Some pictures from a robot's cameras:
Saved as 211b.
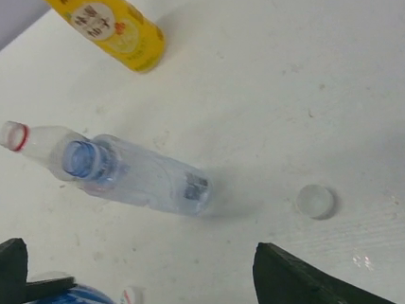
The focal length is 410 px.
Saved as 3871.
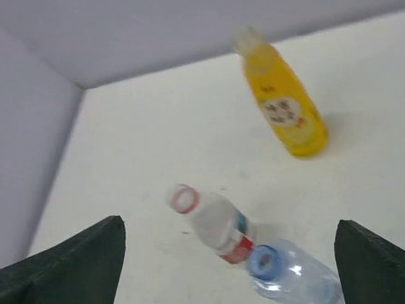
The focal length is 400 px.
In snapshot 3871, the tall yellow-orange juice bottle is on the right.
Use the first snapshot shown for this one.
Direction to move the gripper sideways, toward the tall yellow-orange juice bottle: left.
